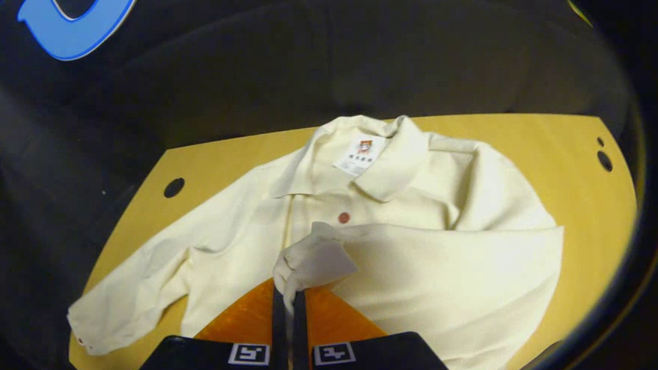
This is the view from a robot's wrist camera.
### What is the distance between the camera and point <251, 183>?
335 mm

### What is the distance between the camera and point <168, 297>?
232 mm

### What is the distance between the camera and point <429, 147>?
318 mm

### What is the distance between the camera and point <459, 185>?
250 mm

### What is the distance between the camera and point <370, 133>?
372 mm

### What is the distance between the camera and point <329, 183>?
313 mm

